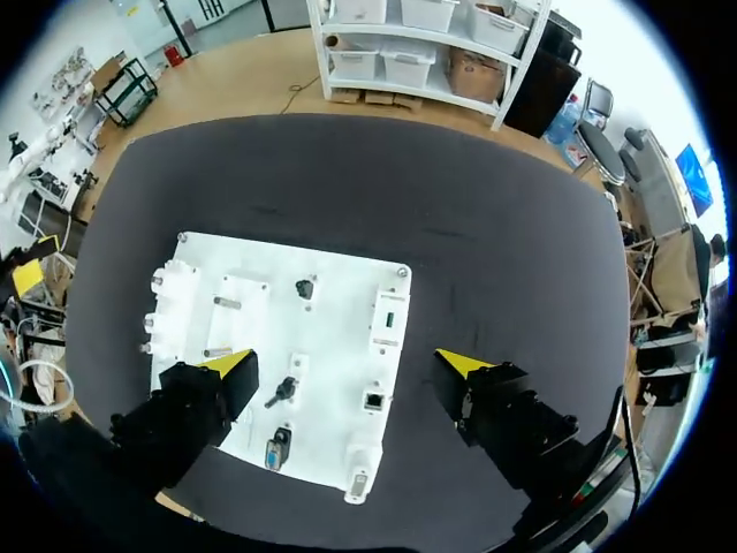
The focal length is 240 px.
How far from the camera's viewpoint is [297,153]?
297mm

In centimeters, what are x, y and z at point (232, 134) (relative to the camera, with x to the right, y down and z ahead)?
(-20.2, -22.2, 31.9)

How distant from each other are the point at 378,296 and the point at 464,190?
7.04 inches

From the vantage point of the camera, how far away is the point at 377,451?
17.0cm

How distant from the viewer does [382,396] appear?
195 millimetres

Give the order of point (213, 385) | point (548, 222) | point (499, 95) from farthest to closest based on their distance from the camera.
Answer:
point (499, 95) > point (548, 222) > point (213, 385)

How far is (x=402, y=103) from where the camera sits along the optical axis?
1148 millimetres

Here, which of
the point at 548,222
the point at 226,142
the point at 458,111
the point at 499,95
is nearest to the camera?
the point at 548,222

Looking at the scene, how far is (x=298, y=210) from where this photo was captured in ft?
0.90

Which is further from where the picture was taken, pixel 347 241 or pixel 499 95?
pixel 499 95

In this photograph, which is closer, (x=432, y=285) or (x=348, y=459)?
(x=348, y=459)

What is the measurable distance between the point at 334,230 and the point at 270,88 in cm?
169.0

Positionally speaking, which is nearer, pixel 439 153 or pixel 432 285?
pixel 432 285

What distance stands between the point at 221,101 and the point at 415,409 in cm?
203.8

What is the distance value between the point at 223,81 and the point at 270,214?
84.49 inches

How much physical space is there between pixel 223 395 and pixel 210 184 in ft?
1.07

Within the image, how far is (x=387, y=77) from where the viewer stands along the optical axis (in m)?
1.02

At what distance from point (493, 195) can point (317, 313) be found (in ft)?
0.85

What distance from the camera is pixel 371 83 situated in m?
1.06

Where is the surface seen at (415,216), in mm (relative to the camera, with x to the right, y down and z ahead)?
(68, -60, 266)

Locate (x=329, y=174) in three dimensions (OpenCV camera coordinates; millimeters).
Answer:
(-31, -117, 285)

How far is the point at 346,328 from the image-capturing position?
0.753 ft

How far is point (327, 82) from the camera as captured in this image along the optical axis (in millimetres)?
1102
